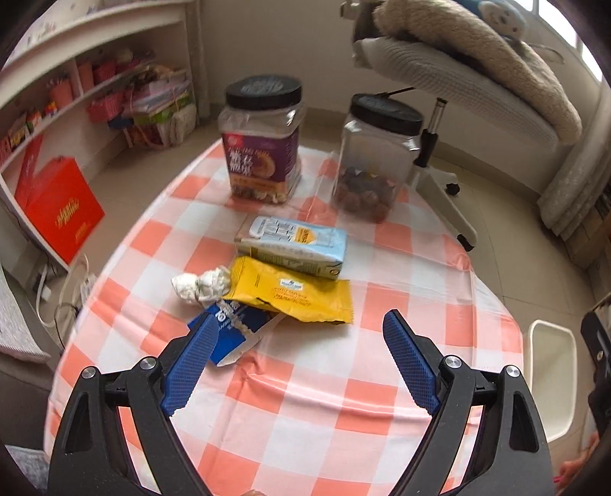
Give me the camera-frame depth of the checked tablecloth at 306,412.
The distance from the camera to the checked tablecloth at 306,412 is 18.5 centimetres.
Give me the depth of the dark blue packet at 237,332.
The distance from the camera to the dark blue packet at 237,332 is 20.7 centimetres.
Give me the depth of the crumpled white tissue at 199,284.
The distance from the camera to the crumpled white tissue at 199,284 is 22.4 centimetres.
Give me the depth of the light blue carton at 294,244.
The distance from the camera to the light blue carton at 294,244 is 24.6 centimetres.
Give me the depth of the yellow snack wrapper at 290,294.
The distance from the camera to the yellow snack wrapper at 290,294 is 23.0 centimetres.
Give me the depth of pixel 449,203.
The distance from the camera to pixel 449,203 is 59.6 centimetres.
